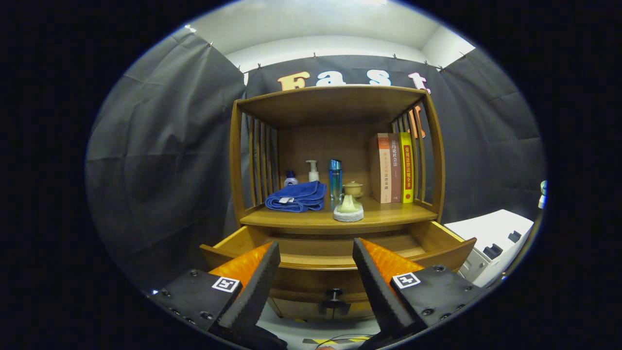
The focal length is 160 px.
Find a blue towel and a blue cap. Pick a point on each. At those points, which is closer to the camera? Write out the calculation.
Blue towel: at (307, 192), depth ≈ 52.8 cm
Blue cap: at (336, 163), depth ≈ 67.1 cm
Compare the depths: 52.8 < 67.1
Answer: blue towel
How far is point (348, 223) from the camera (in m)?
0.373
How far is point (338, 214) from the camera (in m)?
0.397
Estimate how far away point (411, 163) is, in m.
0.490
